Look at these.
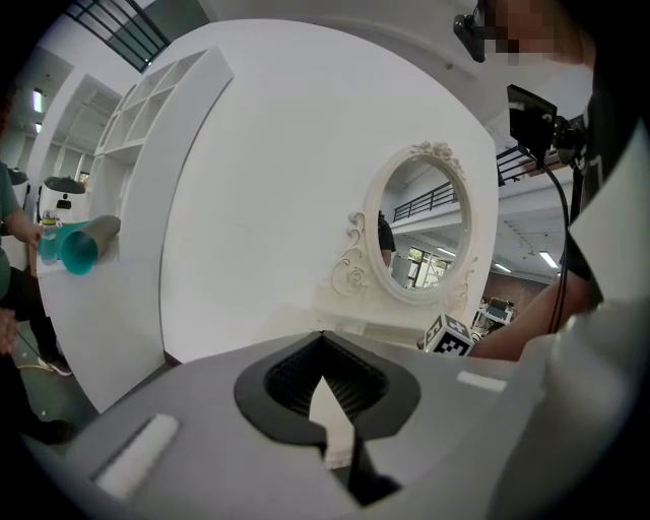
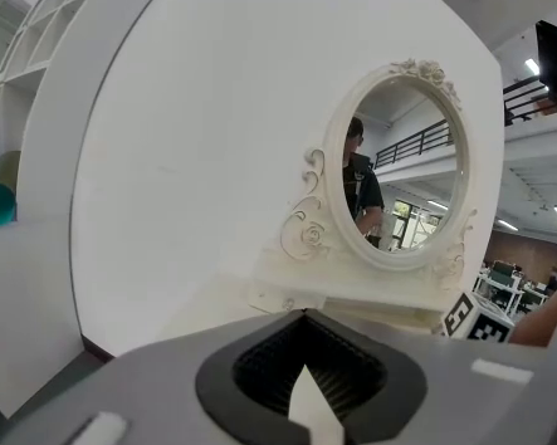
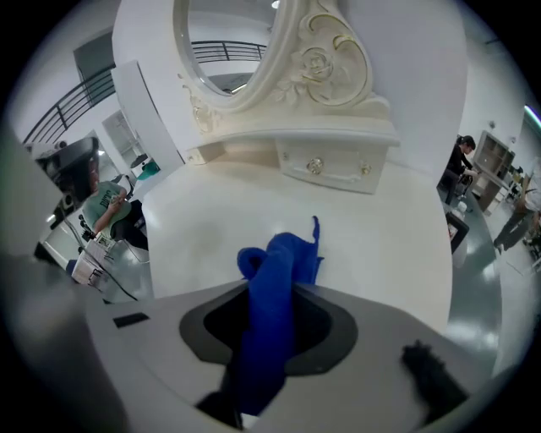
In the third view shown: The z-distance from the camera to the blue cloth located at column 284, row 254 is 10.6 centimeters.
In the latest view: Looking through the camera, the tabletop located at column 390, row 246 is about 10.8 centimeters away.
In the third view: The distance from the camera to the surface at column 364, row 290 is 9.2 centimeters.
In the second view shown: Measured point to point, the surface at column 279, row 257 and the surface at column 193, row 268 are 28.7 centimeters apart.
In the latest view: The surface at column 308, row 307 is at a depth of 6.8 centimeters.
